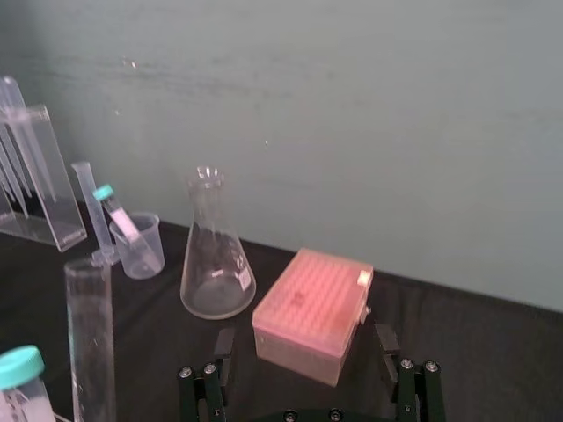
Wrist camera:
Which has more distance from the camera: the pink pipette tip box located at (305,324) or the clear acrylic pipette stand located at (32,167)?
The clear acrylic pipette stand
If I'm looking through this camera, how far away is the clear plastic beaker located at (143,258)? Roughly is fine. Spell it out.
Forty-three centimetres
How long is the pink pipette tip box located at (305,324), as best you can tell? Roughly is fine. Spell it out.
Thirteen centimetres
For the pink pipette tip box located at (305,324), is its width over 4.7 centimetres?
Yes
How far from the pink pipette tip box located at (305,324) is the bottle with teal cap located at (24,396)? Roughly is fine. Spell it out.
Twenty centimetres
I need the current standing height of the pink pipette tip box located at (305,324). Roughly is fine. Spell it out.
Five centimetres
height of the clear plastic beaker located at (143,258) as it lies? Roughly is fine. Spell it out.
Six centimetres
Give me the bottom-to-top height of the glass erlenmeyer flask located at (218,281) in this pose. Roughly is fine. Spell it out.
Fifteen centimetres
